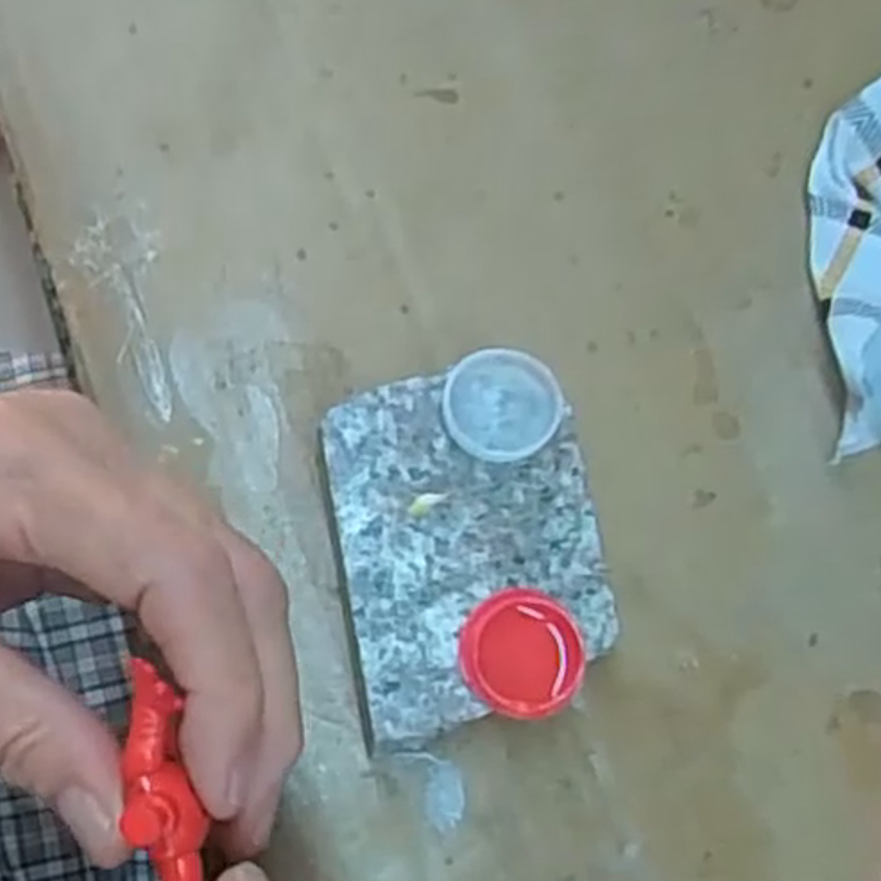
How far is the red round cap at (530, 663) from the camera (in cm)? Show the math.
Opposite edges: (521, 588), (521, 720)
Real size ≈ 2.9 cm
Size in the image = 720 − 588 = 132 px
Focal length ≈ 1140 px
Distance = focal length × real size ÷ size in the image = 1140 × 2.9 ÷ 132 = 25.0 cm
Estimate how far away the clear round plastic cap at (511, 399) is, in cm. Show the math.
Opposite edges: (440, 405), (566, 405)
Real size ≈ 3.0 cm
Size in the image = 566 − 440 = 126 px
Distance = focal length × real size ÷ size in the image = 1140 × 3.0 ÷ 126 = 27.1 cm
